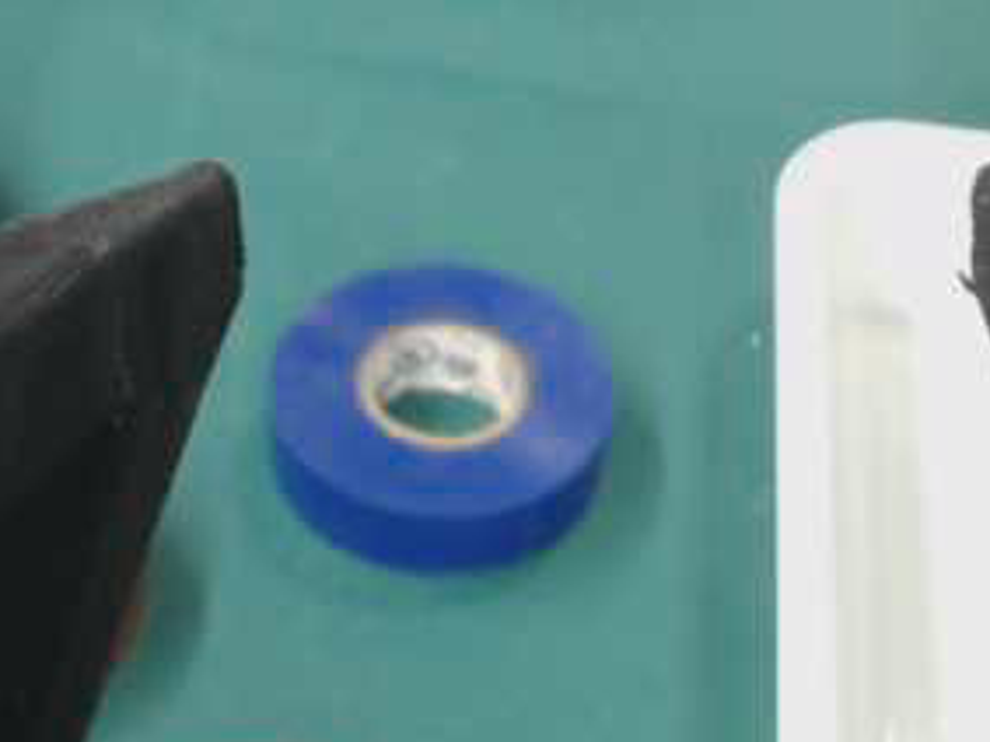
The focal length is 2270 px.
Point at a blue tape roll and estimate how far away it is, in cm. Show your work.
Position in the image: (400, 495)
Opposite edges: (274, 418), (610, 418)
Size in the image = 610 - 274 = 336 px
Physical size ≈ 6.9 cm
Distance from the camera = focal length * physical size / size in the image = 2270 * 6.9 / 336 = 46.6 cm
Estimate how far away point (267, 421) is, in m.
0.469
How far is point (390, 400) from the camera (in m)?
0.487
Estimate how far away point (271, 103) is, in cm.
56.6
